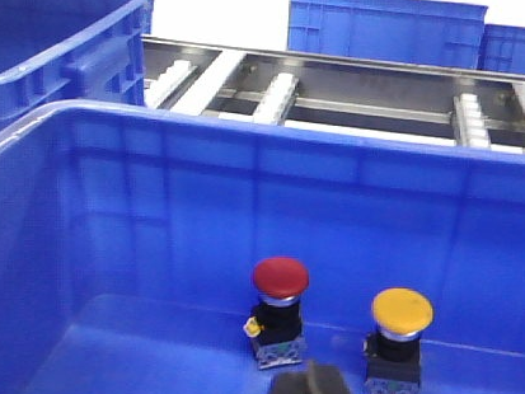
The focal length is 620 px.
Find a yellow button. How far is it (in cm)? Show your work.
Position in the image: (402, 310)
Endpoints: (373, 310), (432, 310)
Apparent span = 432 − 373 = 59 px
Actual span ≈ 3.7 cm
Distance = focal length × actual span ÷ apparent span = 620 × 3.7 ÷ 59 = 38.9 cm
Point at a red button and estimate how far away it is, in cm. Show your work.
Position in the image: (280, 277)
Endpoints: (252, 277), (308, 277)
Apparent span = 308 − 252 = 56 px
Actual span ≈ 3.7 cm
Distance = focal length × actual span ÷ apparent span = 620 × 3.7 ÷ 56 = 41.0 cm
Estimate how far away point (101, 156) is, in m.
0.43
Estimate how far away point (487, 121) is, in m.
1.02
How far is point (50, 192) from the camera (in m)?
0.41
